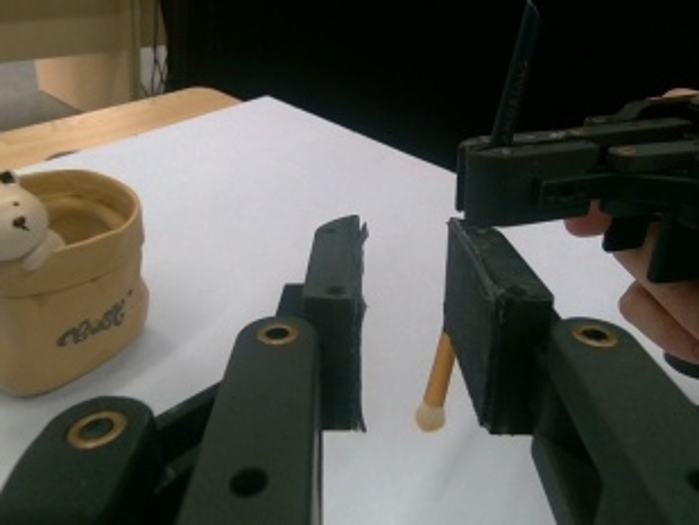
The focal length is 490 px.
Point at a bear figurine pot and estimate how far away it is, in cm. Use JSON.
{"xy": [50, 304], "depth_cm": 20.2}
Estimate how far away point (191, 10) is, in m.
1.337
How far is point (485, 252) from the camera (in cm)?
9.1
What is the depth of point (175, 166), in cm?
42.1
